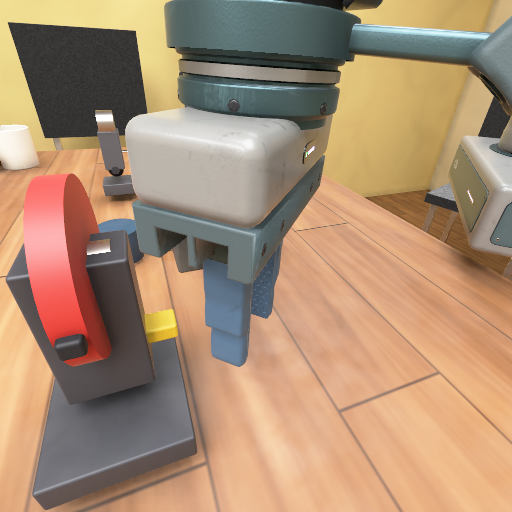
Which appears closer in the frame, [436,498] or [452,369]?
[436,498]

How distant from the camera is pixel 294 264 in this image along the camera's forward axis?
429 mm

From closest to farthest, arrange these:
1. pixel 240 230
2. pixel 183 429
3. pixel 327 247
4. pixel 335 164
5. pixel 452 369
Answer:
pixel 240 230 < pixel 183 429 < pixel 452 369 < pixel 327 247 < pixel 335 164

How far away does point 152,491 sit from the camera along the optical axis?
198mm

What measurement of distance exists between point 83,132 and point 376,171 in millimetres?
2199

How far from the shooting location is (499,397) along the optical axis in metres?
0.263

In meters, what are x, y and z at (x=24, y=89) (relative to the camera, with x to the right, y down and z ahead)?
(-1.167, -0.839, 1.528)

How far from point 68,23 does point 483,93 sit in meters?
2.825

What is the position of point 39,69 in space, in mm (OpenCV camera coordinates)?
(-892, -769, 1249)

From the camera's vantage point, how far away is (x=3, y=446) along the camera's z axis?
0.217m

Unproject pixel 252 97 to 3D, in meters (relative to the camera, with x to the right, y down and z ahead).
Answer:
(-0.001, -0.050, 0.096)

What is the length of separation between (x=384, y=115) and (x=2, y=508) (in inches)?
108.32

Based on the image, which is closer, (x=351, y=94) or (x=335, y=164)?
(x=351, y=94)

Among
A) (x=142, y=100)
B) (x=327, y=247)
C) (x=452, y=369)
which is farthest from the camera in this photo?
(x=142, y=100)

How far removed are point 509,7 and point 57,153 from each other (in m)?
3.016

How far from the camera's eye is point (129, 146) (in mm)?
92

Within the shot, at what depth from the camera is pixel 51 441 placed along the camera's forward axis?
18.8 cm

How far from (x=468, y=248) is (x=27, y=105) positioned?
2709 mm

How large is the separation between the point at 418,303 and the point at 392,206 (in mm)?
2434

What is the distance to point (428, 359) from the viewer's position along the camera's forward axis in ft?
0.969

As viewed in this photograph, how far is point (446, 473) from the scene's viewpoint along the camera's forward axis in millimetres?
212

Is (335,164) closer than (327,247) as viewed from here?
No

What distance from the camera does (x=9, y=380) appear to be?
0.262 meters
